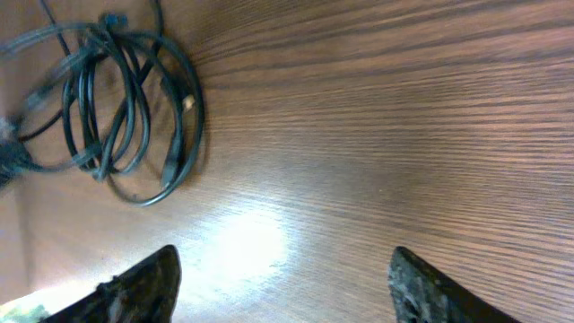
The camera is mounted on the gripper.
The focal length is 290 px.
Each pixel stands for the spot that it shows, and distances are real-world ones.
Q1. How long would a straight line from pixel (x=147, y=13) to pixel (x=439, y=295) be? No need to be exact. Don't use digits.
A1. two hundred eighty-nine millimetres

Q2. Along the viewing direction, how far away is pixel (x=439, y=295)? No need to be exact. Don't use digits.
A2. sixty-six millimetres

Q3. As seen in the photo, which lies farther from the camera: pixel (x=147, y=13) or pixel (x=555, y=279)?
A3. pixel (x=147, y=13)

